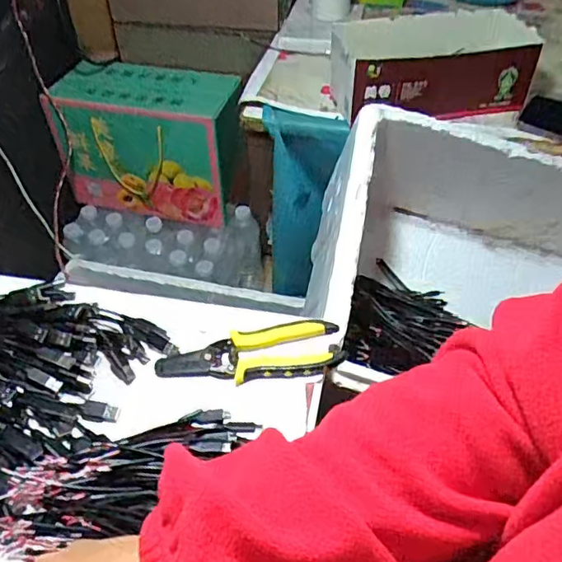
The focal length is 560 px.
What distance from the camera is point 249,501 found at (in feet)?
0.890

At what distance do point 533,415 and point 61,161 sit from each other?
97.5 cm

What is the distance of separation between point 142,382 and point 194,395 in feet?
0.163

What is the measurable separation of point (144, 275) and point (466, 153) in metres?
0.586

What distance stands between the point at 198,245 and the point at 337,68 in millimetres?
427

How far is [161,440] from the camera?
413 millimetres

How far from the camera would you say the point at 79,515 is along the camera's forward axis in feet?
1.214

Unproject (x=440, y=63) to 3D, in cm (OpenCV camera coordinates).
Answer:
(19.7, -26.8, 68.9)

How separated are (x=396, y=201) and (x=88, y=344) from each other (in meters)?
0.479

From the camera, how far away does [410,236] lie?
33.20 inches

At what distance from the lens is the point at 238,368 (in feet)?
1.632

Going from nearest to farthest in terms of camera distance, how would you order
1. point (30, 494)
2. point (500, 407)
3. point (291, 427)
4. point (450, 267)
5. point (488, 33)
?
1. point (500, 407)
2. point (30, 494)
3. point (291, 427)
4. point (488, 33)
5. point (450, 267)

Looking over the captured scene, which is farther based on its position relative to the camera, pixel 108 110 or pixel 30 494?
pixel 108 110

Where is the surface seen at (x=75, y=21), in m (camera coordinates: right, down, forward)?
(-0.391, -0.495, 1.061)

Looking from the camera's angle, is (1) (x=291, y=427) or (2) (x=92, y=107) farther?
(2) (x=92, y=107)

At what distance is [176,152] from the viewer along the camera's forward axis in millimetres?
959

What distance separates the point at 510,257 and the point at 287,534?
0.704 metres

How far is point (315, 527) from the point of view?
263mm

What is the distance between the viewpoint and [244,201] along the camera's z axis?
1.086 m

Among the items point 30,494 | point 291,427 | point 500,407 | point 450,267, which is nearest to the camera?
point 500,407

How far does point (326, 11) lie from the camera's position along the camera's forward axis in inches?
37.15

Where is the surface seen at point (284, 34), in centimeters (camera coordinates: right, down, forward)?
(0.6, -40.7, 91.9)

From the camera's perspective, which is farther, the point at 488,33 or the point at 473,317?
the point at 473,317
